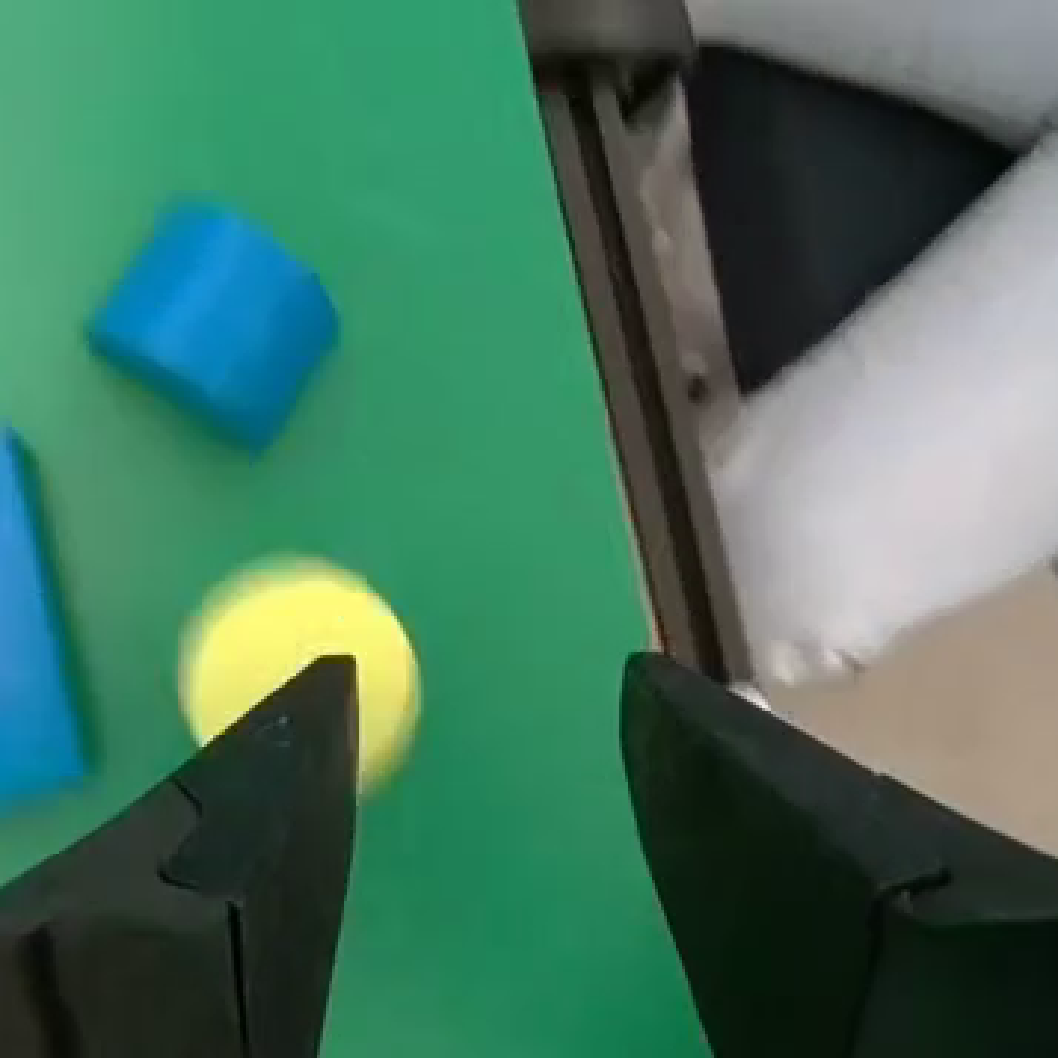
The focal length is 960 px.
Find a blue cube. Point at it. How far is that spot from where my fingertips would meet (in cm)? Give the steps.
Where the fingertips would meet: at (488, 710), depth ≈ 11.0 cm
Blue cube: at (217, 324), depth ≈ 15.7 cm
Ahead = object depth - fingertip depth = 15.7 - 11.0 = 4.7 cm
Right of the fingertips ≈ -4.0 cm
Down from the fingertips ≈ -5.5 cm
Straight-line distance = √(ahead² + right² + down²) = √(4.7² + (-4.0)² + (-5.5)²) = 8.3 cm
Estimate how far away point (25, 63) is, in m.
0.172
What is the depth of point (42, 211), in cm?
16.9
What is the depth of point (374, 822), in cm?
16.8
